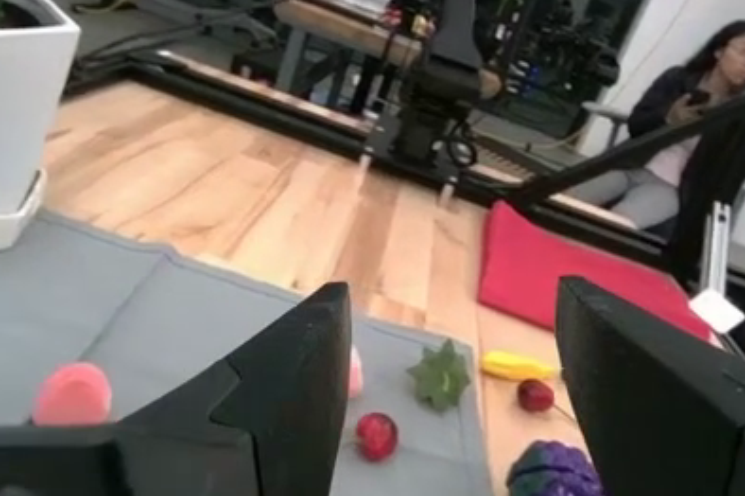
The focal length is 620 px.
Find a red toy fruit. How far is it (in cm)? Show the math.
Pixel: (377, 432)
Edges: (377, 413), (377, 460)
Size in pixels = 460 − 413 = 47 px
Real size ≈ 2.4 cm
Distance = focal length × real size ÷ size in pixels = 620 × 2.4 ÷ 47 = 31.7 cm
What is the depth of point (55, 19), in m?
0.37
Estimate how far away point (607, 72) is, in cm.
195.4
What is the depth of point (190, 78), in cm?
80.5
